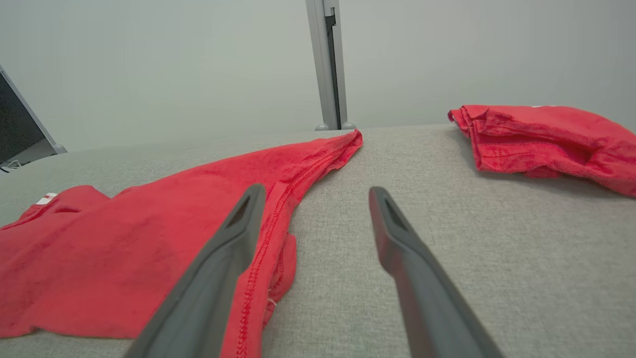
Is the surface at [122, 281] at less than 0.1m from the camera? Reply YES or NO. -> NO
Check: the surface at [363, 70] nearer than 0.86m to camera? Reply YES or NO. -> YES
I need the depth offset of the surface at [450, 156] relative to the surface at [356, 220], please. Use m. -> 0.064m
What's nearer the camera in this picture, the surface at [200, 99] or the surface at [569, 254]? -> the surface at [569, 254]
